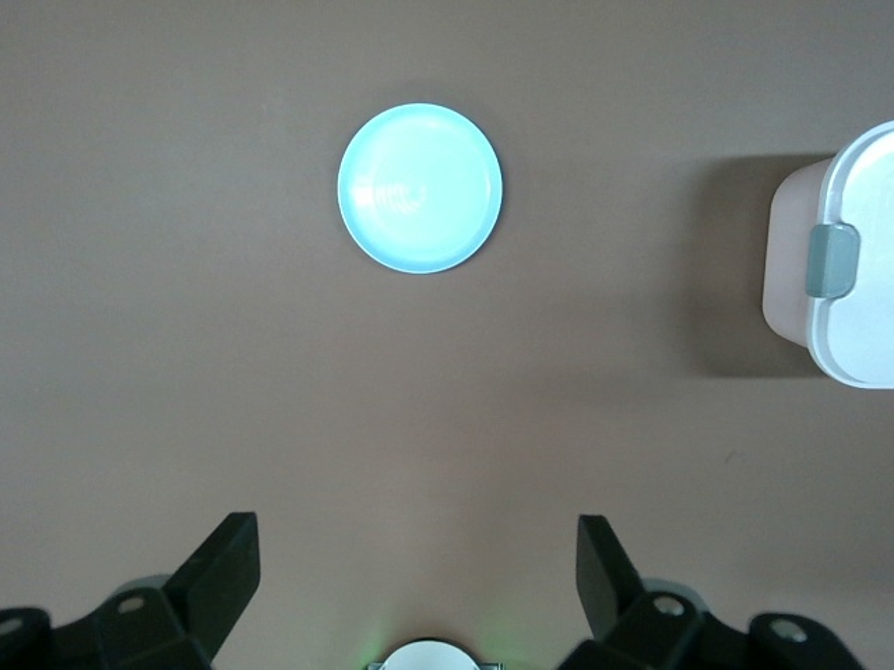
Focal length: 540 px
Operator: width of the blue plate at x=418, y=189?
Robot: 0.186 m
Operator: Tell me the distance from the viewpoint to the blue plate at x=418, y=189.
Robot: 0.616 m
